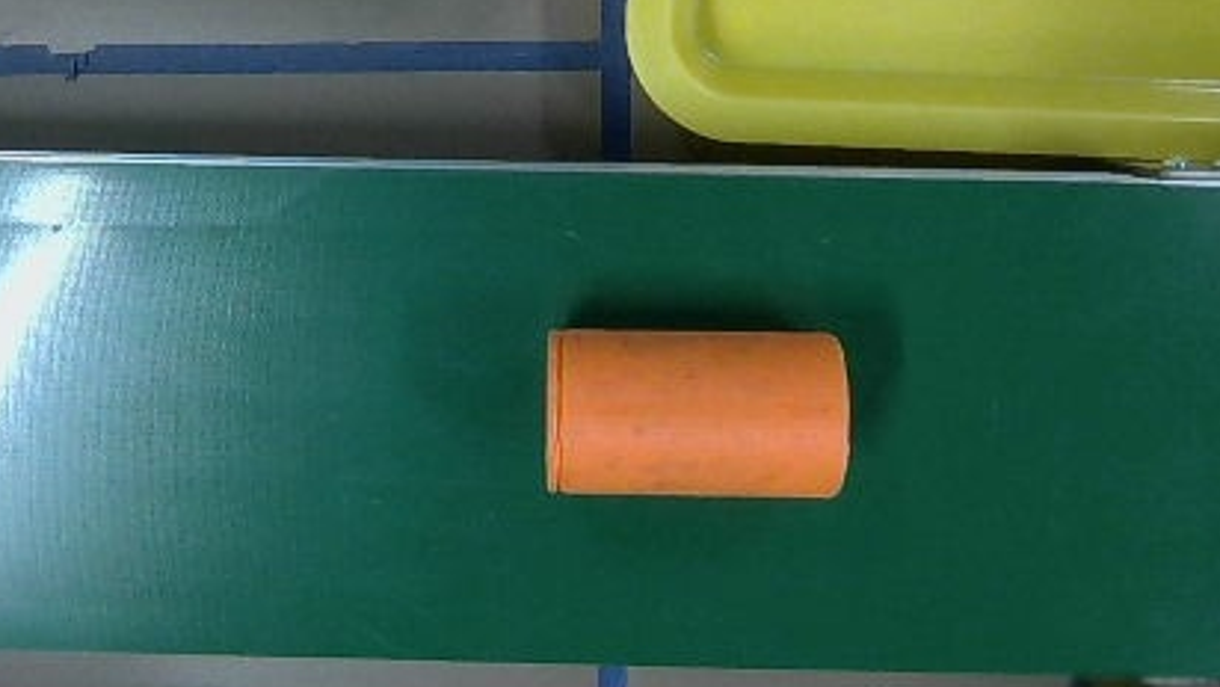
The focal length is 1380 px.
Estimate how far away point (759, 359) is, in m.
0.38
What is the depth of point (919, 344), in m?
0.40
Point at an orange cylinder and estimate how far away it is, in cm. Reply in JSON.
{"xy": [655, 413], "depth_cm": 37.0}
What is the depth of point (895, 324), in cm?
39.8
